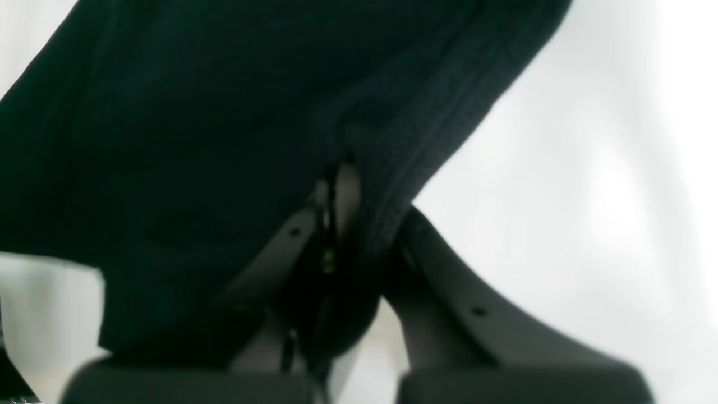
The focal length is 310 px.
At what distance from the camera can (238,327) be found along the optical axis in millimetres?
55

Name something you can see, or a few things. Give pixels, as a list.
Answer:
- fabric (382, 168)

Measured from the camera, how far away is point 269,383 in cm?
3.9

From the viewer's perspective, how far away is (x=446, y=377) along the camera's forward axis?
1.51 inches

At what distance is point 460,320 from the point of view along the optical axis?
0.186 feet

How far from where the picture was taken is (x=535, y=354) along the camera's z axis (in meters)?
0.048

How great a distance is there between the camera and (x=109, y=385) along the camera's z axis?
3.8 centimetres

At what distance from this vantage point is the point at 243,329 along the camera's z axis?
55 mm

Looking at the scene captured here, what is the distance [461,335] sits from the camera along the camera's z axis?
55 mm
